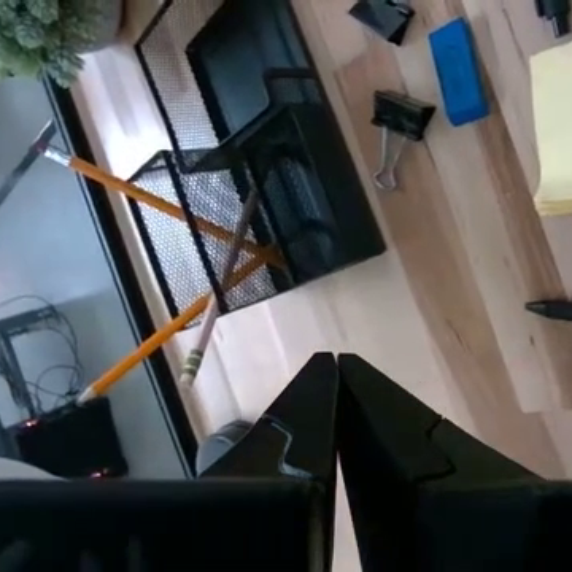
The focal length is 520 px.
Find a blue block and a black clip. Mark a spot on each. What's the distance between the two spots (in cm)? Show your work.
Blue block: pixel (464, 102), depth ~ 26.4 cm
Black clip: pixel (405, 113), depth ~ 28.5 cm
Difference in the image plane ~ 2.6 cm
Depth difference = 28.5 - 26.4 = 2.1 cm
Straight-line distance = sqrt(difference in the image plane**2 + depth difference**2) = sqrt(2.6**2 + 2.1**2) = 3.3 cm
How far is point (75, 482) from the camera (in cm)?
3.6
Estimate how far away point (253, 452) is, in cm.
6.4
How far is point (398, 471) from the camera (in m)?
0.063
